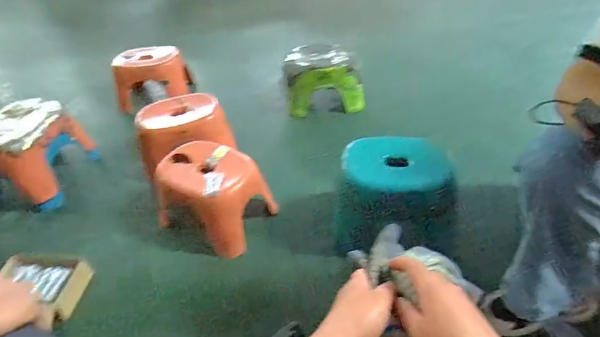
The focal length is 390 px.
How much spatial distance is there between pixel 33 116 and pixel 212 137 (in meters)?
0.543

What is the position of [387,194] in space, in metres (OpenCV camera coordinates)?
(0.216, 0.065, 0.960)

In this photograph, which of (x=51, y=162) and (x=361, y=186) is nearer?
(x=361, y=186)

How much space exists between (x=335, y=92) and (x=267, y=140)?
137.5cm

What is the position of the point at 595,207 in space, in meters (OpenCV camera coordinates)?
(0.460, 0.060, 0.603)

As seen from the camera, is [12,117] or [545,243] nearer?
[545,243]

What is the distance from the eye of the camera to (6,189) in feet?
3.835

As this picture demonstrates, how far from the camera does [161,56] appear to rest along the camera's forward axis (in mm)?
1614

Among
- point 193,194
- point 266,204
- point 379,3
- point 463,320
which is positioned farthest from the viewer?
point 379,3

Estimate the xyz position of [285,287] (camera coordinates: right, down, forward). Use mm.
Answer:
(-41, 335, 1088)

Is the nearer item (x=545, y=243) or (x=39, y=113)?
(x=545, y=243)

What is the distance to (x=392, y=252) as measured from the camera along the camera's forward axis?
0.486 m

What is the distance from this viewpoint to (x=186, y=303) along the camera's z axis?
3.414ft

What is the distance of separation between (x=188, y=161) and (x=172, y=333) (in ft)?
1.450

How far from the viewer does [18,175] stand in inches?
45.79

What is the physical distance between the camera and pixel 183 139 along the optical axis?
1.196m

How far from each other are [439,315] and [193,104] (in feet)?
3.674

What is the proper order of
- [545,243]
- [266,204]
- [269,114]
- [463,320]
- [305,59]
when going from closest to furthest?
[463,320] → [545,243] → [266,204] → [305,59] → [269,114]

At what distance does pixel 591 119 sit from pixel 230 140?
0.990 m

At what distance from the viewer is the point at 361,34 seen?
2446 millimetres

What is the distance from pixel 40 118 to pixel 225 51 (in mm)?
1562

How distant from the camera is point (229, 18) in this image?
2.477 meters

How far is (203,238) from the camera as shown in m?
1.018
